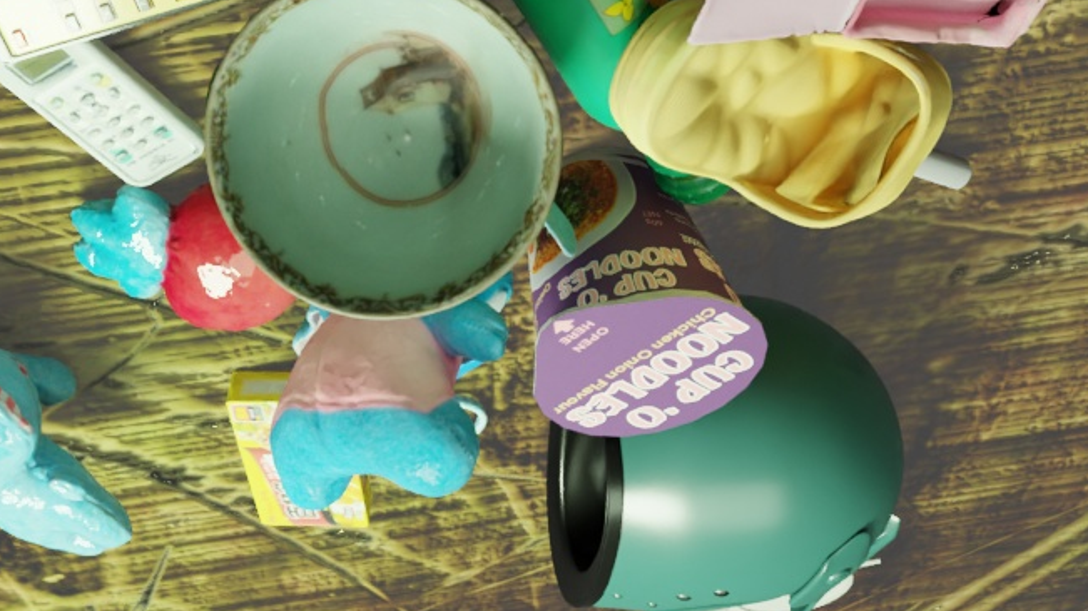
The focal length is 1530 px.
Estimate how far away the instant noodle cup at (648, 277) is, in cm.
83.0
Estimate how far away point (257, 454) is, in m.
0.985
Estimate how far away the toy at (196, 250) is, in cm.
83.0
